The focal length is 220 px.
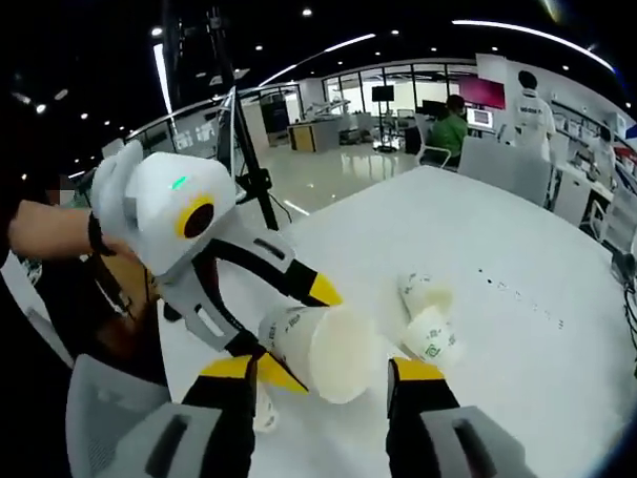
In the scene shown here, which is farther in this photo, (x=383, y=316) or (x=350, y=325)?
(x=383, y=316)

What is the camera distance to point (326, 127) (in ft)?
13.82

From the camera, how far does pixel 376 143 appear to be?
4.37 meters

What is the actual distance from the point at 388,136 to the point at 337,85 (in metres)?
2.31

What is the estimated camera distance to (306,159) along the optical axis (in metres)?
4.28

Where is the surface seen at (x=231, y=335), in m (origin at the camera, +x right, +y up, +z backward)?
(-0.060, -0.065, -0.132)

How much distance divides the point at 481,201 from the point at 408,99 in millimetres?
4998

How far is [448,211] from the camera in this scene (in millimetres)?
581

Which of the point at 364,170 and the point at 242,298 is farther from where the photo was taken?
the point at 364,170

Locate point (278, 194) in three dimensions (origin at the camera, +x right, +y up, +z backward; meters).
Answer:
(-0.542, 0.596, -2.904)

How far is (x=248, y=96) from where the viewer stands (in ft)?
15.79

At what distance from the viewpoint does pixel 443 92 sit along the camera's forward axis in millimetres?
3516

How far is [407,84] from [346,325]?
5687 mm

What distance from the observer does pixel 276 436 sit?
7.78 inches

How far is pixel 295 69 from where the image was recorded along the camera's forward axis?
15.297ft

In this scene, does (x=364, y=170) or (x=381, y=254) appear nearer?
(x=381, y=254)

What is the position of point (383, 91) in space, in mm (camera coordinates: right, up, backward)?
(1130, 2646, -3192)

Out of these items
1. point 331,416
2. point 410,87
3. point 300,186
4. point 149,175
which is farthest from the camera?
point 410,87

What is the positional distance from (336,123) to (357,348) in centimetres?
490.9

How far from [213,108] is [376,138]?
417.6 cm

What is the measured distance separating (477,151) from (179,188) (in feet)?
3.48

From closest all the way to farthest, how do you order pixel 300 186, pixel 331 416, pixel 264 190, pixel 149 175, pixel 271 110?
pixel 149 175 → pixel 331 416 → pixel 264 190 → pixel 300 186 → pixel 271 110

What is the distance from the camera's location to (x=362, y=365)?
0.13 metres
